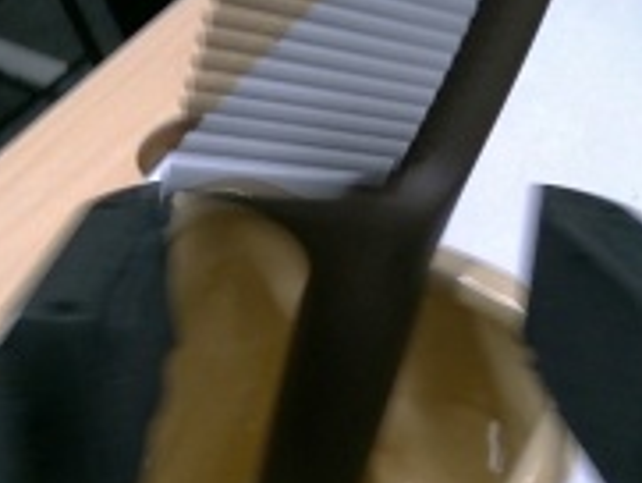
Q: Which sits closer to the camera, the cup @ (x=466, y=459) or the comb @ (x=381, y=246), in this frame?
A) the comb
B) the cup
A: A
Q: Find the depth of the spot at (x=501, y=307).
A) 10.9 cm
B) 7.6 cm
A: A
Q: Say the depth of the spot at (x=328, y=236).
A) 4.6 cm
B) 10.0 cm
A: B
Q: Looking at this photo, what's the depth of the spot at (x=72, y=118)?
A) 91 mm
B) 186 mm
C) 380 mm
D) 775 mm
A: C
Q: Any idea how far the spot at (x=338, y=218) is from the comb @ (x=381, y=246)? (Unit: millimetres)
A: 7 mm
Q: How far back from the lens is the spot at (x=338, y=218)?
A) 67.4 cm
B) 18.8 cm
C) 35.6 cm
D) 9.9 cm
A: D
